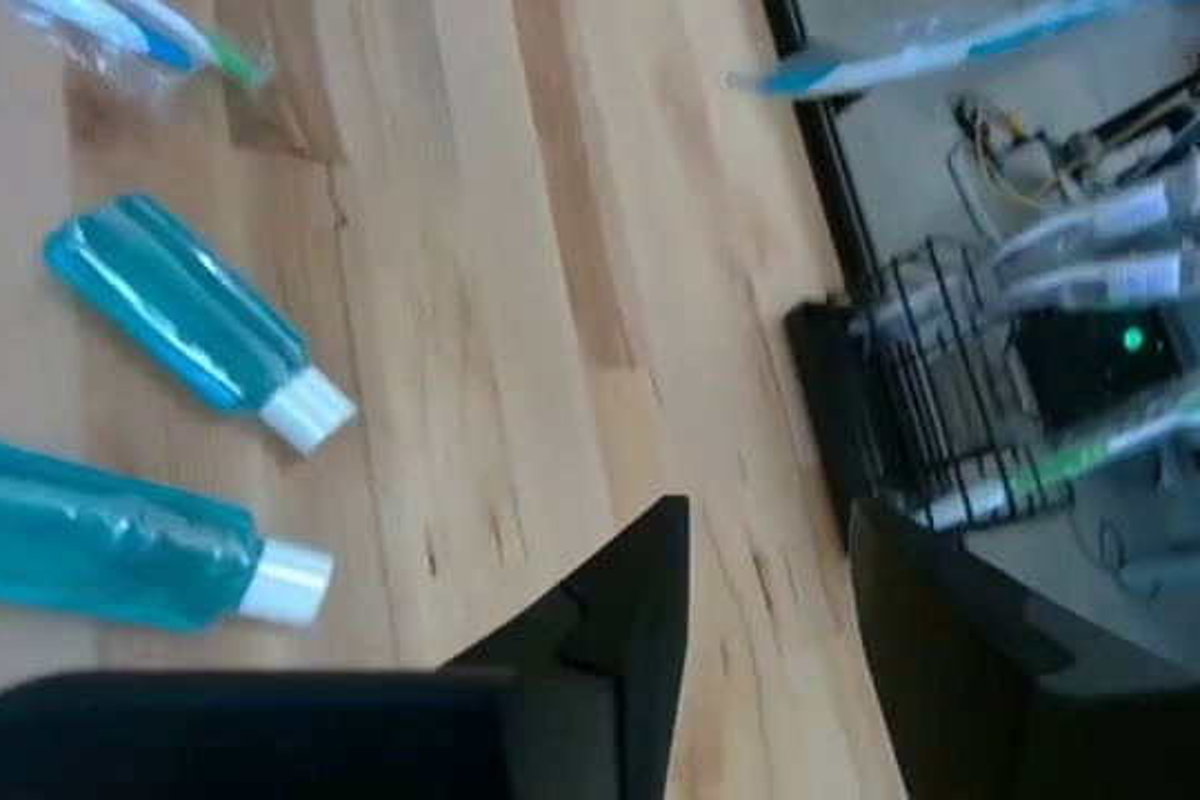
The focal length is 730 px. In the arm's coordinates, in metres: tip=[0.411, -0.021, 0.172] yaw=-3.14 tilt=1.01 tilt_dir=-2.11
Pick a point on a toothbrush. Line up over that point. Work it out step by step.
Toothbrush: pixel (121, 36)
Where the gripper would land: (380, 647)
Error right in the image ~ -0.123 m
Error up in the image ~ 0.179 m
Image right, in the arm's axes = (cos(yaw), sin(yaw)) = (cos(-3.14), sin(-3.14)) = (-1.000, -0.002)
Image up, in the arm's axes = (-sin(yaw), cos(yaw)) = (0.002, -1.000)
Move = error right * image right + error up * image up = -0.123 * (-1.000, -0.002) + 0.179 * (0.002, -1.000) = (0.123, -0.179) m
Target = tip + move = (0.411, -0.021) + (0.123, -0.179) = (0.534, -0.200) m
Length of the move = sqrt(0.123**2 + (-0.179)**2) = 0.217 m
Already lined up (within 0.02 m)? 0.217 >= 0.02, so no
